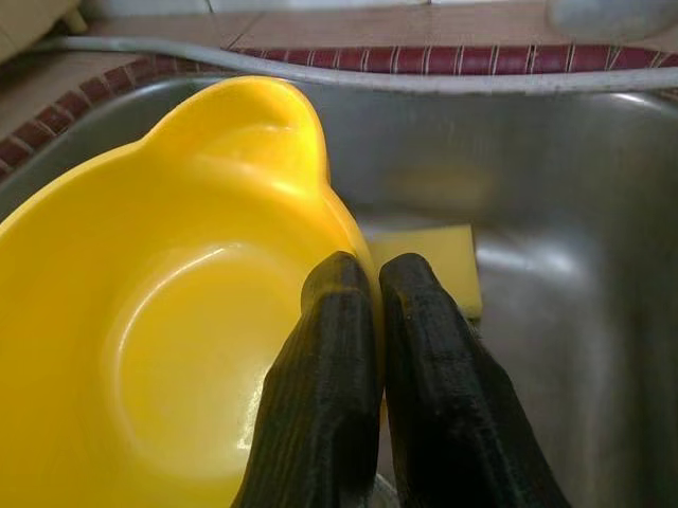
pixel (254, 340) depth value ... 134 mm
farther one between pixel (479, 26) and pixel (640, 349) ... Pixel (479, 26)
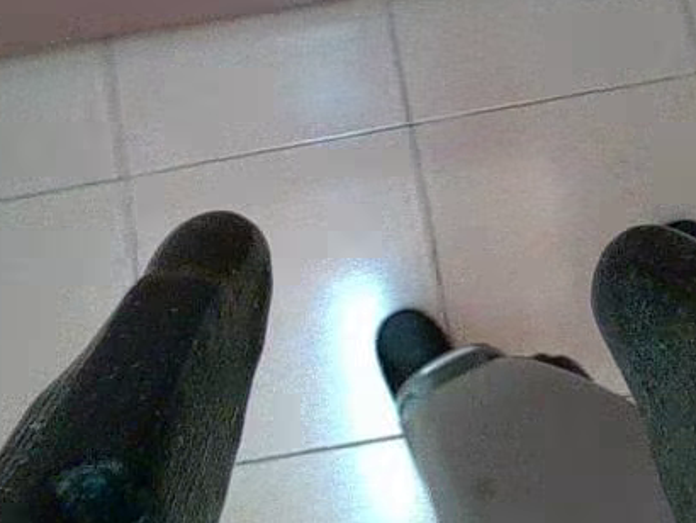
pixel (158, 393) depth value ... 64 mm
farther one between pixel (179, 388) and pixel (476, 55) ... Pixel (476, 55)
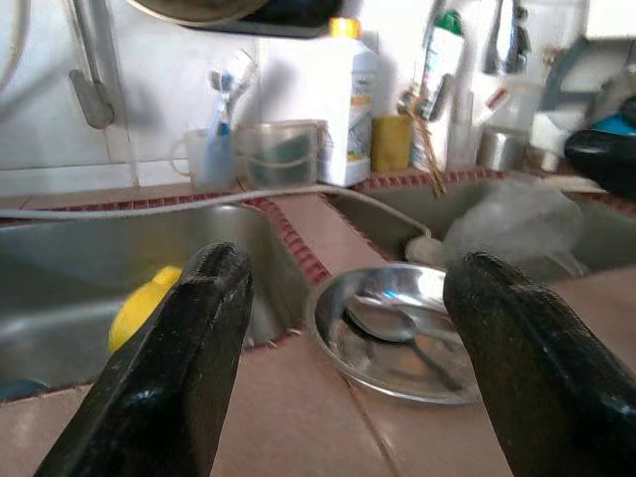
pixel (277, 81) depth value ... 612 mm
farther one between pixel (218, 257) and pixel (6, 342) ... Pixel (6, 342)
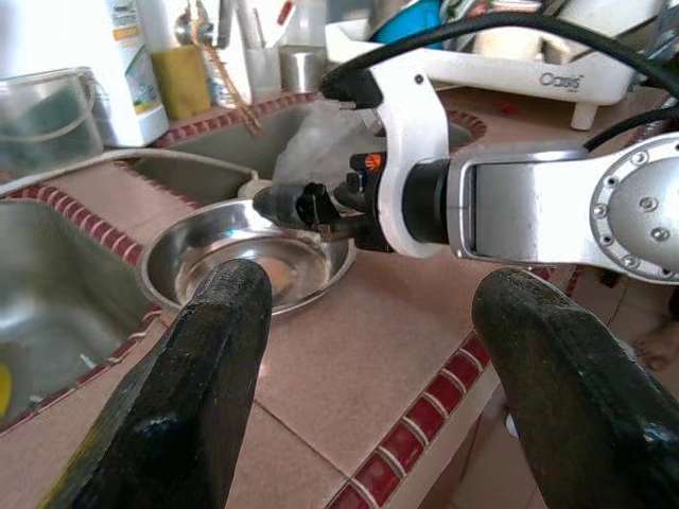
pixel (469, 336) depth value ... 255 mm
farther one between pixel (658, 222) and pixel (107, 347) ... Pixel (107, 347)
